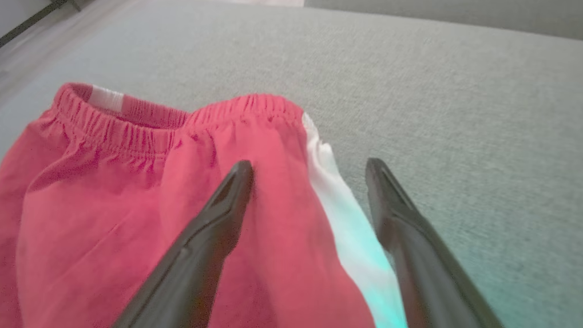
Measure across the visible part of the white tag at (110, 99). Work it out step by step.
Actual span ≈ 1.8 cm
Opposite edges: (91, 94), (121, 103)
Span in the image = √((121 − 91)² + (103 − 94)²) = 31 px
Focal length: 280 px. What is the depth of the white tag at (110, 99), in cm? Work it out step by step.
Depth = focal length × actual span / span in the image = 280 × 1.8 / 31 = 16.3 cm
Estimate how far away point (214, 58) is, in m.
0.27
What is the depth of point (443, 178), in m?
0.14
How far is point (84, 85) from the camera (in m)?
0.16
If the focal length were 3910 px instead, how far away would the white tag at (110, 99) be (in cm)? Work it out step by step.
Depth = focal length × actual span / span in the image = 3910 × 1.8 / 31 = 227.0 cm
